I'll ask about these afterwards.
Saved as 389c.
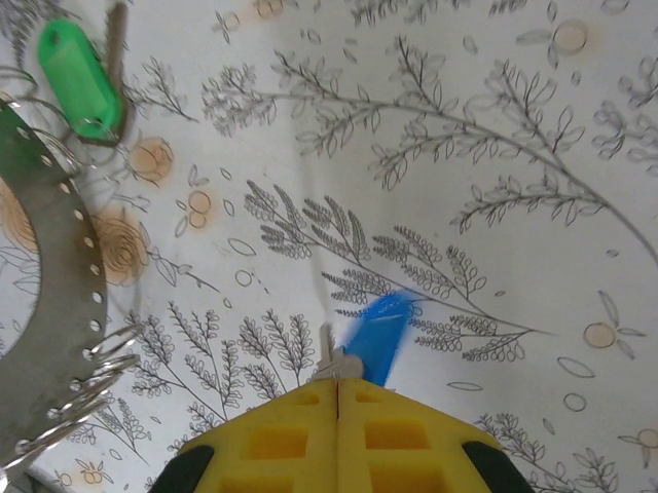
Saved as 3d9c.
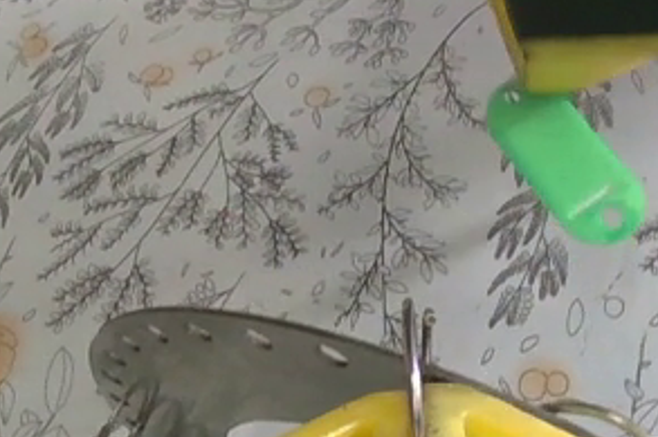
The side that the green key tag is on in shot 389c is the left.
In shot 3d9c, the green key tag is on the right.
